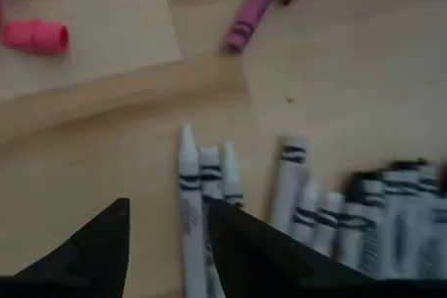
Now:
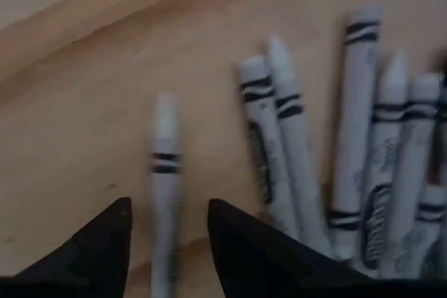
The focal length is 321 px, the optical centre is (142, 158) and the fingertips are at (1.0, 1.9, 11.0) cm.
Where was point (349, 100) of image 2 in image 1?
[278, 203]
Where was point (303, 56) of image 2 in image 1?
[247, 165]
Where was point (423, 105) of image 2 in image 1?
[328, 214]
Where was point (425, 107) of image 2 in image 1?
[329, 216]
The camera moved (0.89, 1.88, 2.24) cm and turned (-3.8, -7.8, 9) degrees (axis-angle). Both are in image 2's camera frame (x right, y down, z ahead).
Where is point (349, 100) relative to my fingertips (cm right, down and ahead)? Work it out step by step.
Match in image 1: (278, 203)
Lens distortion: small
Without the rotation = (278, 203) rotated by (3.8, 7.8, -9) degrees = (336, 157)
Disparity in y = 157 - 100 = 57 px
Pixels from centre = 157 - 158 = -1 px
Depth = (focal length · move down - pixels from centre · move ahead) / disparity = (321 · 1.88 - (-1) · 2.24) / 57 = (603.48 - (-2.24)) / 57 = 605.72 / 57 = 10.6 cm
Right of the camera = (x - centre x) · depth / focal length = (349 - 142) · 10.6 / 321 = 6.8 cm
Down from the camera = (y - centre y) · depth / focal length = (100 - 158) · 10.6 / 321 = -1.9 cm
Offset = (right, down, depth) - fingertips = (6.8, -1.9, 10.6) - (1.0, 1.9, 11.0) = (5.8, -3.8, -0.4) cm
Would the fingertips close on that exact spot? no
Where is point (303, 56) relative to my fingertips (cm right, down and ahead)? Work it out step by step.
Match in image 1: (247, 165)
Lens distortion: small
Without the rotation = (247, 165) rotated by (3.8, 7.8, -9) degrees = (296, 122)
Disparity in y = 122 - 56 = 66 px
Pixels from centre = 122 - 158 = -36 px
Depth = (focal length · move down - pixels from centre · move ahead) / disparity = (321 · 1.88 - (-36) · 2.24) / 66 = (603.48 - (-80.64)) / 66 = 684.12 / 66 = 10.4 cm
Right of the camera = (x - centre x) · depth / focal length = (303 - 142) · 10.4 / 321 = 5.2 cm
Down from the camera = (y - centre y) · depth / focal length = (56 - 158) · 10.4 / 321 = -3.3 cm
Offset = (right, down, depth) - fingertips = (5.2, -3.3, 10.4) - (1.0, 1.9, 11.0) = (4.2, -5.2, -0.6) cm
Would the fingertips close on that exact spot? no
